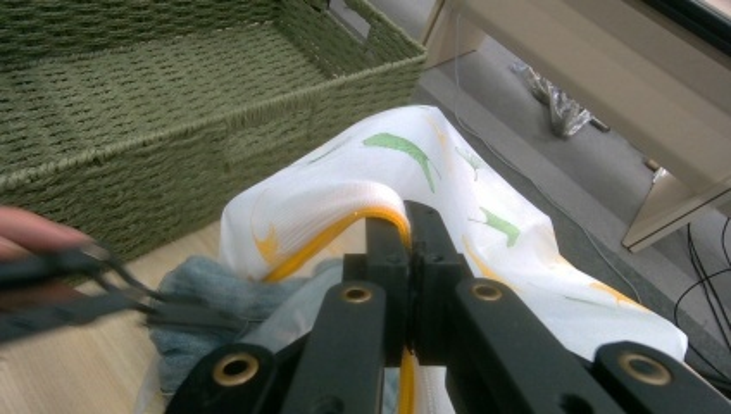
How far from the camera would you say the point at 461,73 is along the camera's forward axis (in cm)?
190.1

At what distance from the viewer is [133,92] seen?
15.63 inches

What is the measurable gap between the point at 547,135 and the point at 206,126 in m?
1.864

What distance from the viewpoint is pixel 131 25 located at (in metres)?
0.419

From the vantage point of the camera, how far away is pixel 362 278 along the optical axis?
8.2cm

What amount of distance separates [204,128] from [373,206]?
19.3cm

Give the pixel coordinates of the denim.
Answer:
(207, 297)

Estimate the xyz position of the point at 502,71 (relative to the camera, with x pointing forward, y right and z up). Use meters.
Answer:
(2.031, 0.748, 0.740)

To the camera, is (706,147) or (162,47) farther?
(706,147)

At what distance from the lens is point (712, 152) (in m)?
1.167

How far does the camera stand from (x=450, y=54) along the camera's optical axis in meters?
1.863

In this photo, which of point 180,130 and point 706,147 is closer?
point 180,130

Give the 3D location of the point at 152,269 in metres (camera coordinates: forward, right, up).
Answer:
(0.301, -0.171, -0.050)

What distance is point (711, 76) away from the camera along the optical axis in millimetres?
1091

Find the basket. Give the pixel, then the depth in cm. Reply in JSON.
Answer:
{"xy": [173, 112], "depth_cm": 39.6}

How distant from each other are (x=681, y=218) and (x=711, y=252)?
509 millimetres

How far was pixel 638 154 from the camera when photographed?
193.8 cm

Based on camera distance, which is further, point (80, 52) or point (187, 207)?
point (80, 52)

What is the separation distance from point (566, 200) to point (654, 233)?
32.5 centimetres
